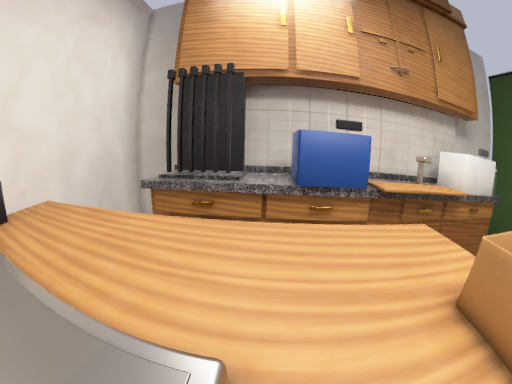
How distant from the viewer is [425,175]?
1.73m

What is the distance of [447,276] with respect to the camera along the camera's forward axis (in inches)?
12.11

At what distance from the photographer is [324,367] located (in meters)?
0.18

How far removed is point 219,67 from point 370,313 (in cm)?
145.1

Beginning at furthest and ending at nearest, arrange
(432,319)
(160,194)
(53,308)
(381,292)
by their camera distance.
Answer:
(160,194), (381,292), (432,319), (53,308)

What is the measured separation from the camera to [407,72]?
52.36 inches

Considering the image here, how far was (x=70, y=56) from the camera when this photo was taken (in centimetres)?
87.1

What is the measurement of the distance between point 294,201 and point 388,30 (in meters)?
1.86

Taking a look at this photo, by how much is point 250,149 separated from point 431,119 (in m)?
1.99

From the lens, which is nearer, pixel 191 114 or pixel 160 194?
pixel 191 114

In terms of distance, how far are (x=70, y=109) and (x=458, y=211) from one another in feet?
10.71

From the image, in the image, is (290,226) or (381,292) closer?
(381,292)

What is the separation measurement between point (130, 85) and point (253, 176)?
162.4 cm

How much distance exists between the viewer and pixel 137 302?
27.7 cm

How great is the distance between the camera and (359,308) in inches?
11.03

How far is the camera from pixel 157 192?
1404 millimetres

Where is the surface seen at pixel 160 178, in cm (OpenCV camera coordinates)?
(-70.6, -10.0, 143.6)

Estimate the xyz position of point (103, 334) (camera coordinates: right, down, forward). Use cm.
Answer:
(-17.7, 16.5, 15.7)

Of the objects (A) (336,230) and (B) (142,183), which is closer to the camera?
(A) (336,230)

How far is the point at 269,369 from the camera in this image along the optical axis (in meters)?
0.18

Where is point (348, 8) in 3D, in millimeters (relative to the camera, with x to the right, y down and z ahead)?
(829, -1644, 1230)

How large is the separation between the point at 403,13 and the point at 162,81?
2653 millimetres

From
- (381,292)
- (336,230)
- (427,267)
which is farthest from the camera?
(336,230)
